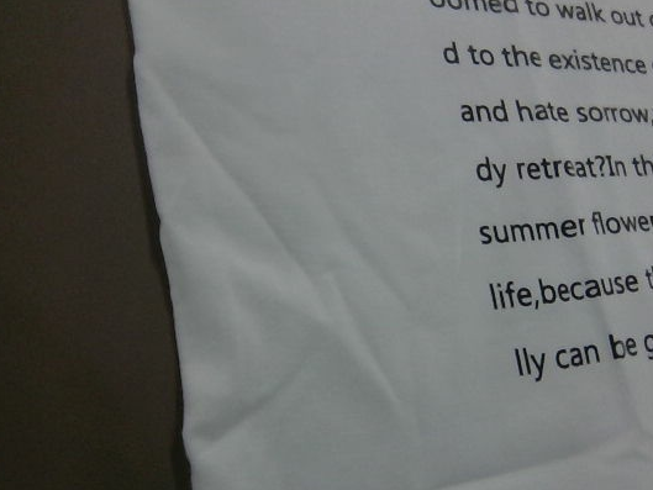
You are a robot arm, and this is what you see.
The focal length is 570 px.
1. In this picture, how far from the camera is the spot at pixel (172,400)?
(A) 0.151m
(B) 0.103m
(A) 0.151m
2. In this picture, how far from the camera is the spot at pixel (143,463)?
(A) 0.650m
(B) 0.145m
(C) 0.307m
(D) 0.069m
(B) 0.145m
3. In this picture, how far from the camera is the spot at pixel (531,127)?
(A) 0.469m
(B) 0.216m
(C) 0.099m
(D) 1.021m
(B) 0.216m
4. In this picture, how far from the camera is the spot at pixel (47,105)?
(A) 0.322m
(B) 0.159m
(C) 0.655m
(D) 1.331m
(B) 0.159m
